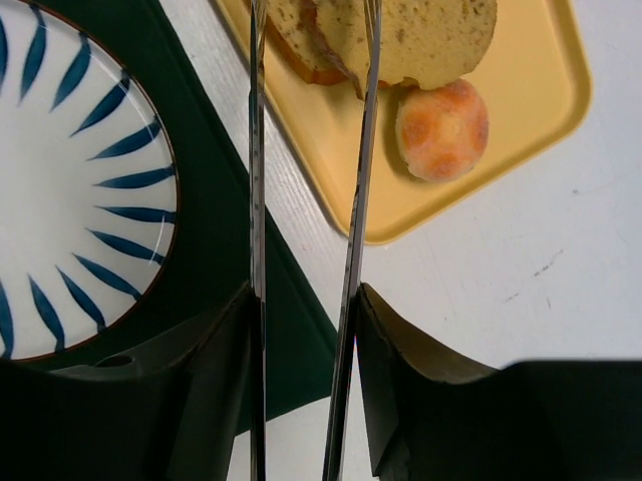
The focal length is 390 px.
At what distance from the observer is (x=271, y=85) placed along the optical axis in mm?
249

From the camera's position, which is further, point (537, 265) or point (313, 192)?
point (537, 265)

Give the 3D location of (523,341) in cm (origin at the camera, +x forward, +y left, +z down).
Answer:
(34.2, -17.7, 8.3)

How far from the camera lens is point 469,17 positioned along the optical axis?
8.76 inches

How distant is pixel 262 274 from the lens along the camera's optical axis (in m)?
0.250

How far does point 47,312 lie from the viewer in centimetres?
23.7

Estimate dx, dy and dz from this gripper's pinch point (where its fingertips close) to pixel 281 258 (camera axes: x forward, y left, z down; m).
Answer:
(0.102, 0.019, -0.009)

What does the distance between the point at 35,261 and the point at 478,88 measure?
31.3 cm

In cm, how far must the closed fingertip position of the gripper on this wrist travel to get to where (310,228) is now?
13.2

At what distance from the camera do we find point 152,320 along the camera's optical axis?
250 mm

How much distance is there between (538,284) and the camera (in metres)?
0.332

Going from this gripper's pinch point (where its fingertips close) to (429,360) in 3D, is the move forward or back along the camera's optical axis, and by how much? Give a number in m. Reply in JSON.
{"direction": "back", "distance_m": 0.072}

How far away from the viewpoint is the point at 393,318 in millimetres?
106

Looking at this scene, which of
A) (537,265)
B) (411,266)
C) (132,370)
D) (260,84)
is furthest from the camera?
(537,265)

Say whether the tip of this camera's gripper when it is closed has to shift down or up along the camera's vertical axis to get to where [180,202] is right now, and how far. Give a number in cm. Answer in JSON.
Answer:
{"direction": "up", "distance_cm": 4.3}

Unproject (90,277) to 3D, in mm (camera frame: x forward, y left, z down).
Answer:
(238, 141, 19)

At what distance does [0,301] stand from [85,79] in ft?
0.458

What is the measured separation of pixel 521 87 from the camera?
287mm

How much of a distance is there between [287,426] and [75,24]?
11.66 inches

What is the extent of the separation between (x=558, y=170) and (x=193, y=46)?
0.937ft

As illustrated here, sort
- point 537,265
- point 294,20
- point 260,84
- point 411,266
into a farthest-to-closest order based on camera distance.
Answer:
point 537,265 > point 411,266 > point 260,84 > point 294,20

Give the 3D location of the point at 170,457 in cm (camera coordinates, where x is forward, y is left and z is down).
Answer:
(6.9, 2.7, 3.7)

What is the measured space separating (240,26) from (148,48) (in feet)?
0.186

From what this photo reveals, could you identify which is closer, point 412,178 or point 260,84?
point 260,84

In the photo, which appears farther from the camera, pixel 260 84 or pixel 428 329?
pixel 428 329

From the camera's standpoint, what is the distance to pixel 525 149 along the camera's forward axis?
0.297 m

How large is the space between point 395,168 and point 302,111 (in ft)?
0.252
